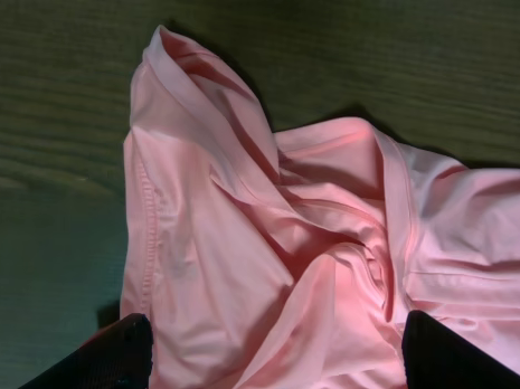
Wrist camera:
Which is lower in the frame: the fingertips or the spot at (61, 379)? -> the spot at (61, 379)
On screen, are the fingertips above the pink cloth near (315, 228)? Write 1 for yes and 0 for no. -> 0
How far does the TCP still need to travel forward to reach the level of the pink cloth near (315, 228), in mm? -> 156 mm
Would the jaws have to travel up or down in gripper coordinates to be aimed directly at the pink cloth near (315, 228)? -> down
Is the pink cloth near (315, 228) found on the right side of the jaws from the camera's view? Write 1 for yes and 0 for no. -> 1
